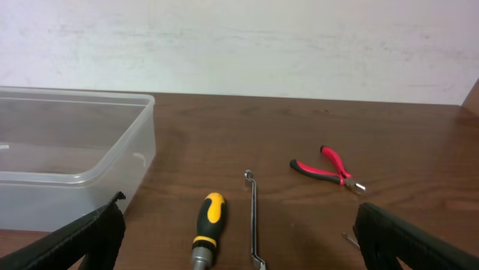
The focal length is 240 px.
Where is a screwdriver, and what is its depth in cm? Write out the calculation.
Position in the image: (212, 216)
Edge pixels: (196, 229), (220, 234)
Size in pixels = √((220 - 196)² + (234 - 229)²) = 25 px
Physical size ≈ 2.5 cm
Depth = focal length · physical size / size in pixels = 240 · 2.5 / 25 = 24.0 cm
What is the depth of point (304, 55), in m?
0.551
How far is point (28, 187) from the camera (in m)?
0.207
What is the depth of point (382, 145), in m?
0.441
